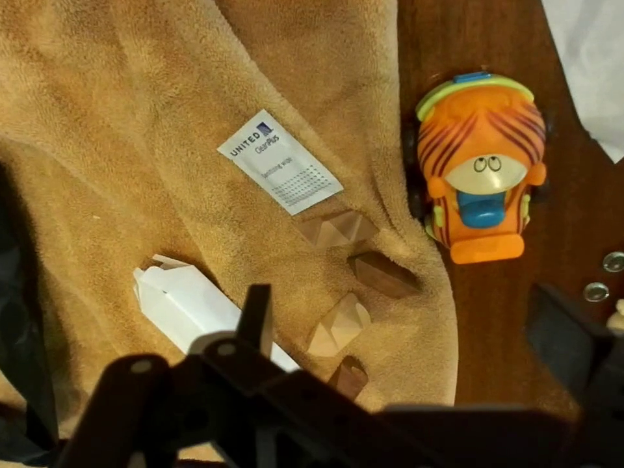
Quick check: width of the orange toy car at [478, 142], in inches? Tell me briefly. To grasp the orange toy car at [478, 142], the gripper must open about 3 in.
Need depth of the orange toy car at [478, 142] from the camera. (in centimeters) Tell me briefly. The camera is separated from the orange toy car at [478, 142] by 29 cm.
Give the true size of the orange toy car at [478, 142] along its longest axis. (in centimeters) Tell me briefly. Measured end to end, the orange toy car at [478, 142] is approximately 12 cm.
